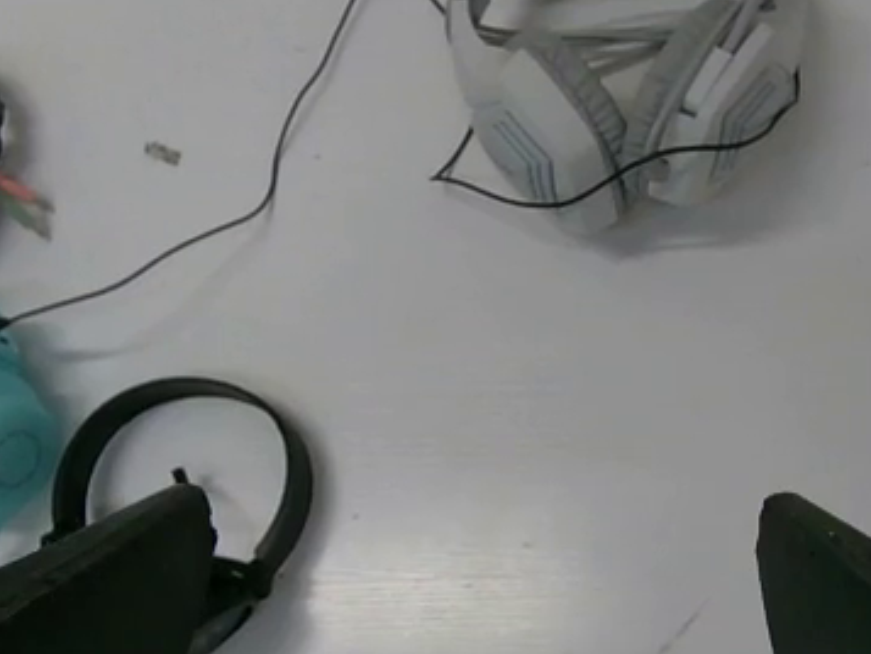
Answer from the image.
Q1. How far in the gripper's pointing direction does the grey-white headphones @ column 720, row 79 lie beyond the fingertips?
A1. 0.312m.

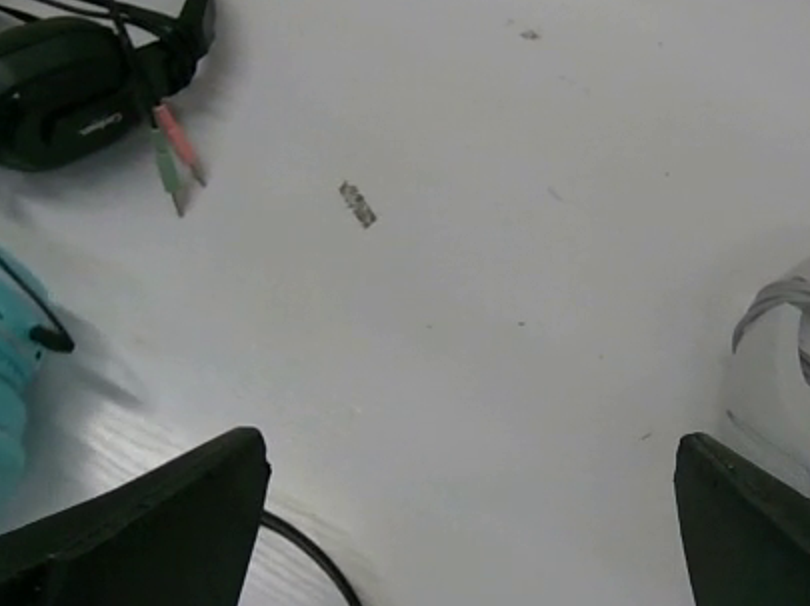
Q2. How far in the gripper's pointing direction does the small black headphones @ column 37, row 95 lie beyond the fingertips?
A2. 0.250m.

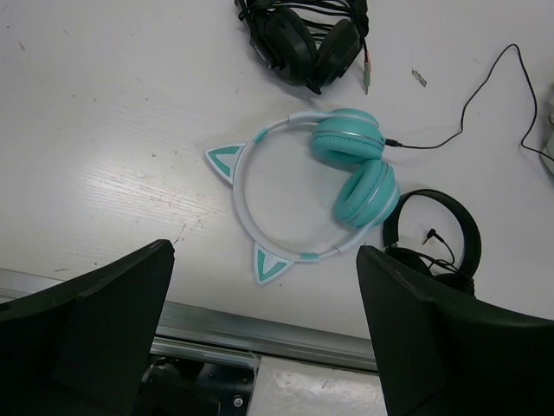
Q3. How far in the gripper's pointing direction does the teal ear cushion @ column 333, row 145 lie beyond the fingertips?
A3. 0.231m.

